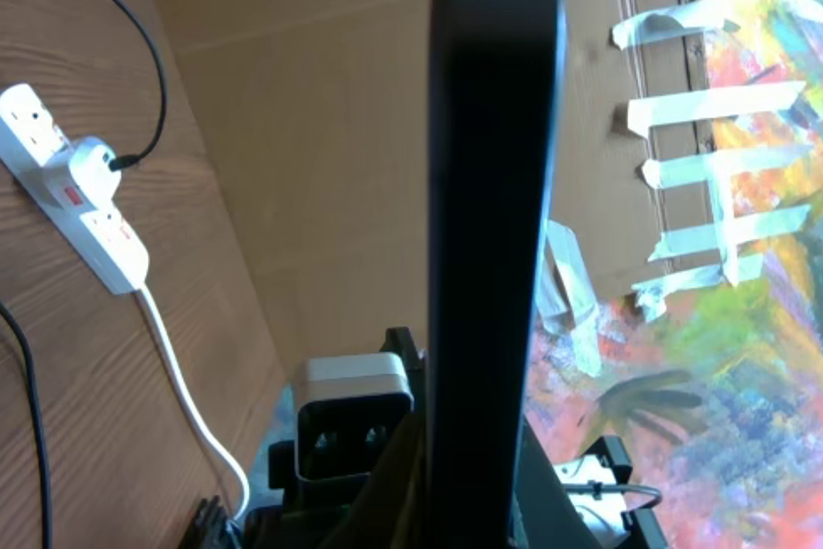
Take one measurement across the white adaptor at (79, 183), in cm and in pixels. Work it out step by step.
Real size ≈ 19.4 cm
Endpoints: (3, 92), (147, 264)
Size in pixels = √((147 - 3)² + (264 - 92)²) = 224 px
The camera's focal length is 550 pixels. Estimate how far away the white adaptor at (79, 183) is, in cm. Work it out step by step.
Distance = focal length · real size / size in pixels = 550 · 19.4 / 224 = 47.6 cm
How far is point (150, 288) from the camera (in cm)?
61.0
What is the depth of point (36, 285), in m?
0.434
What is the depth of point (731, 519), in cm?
117.7
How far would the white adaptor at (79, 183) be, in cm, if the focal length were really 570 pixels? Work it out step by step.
Distance = focal length · real size / size in pixels = 570 · 19.4 / 224 = 49.4 cm
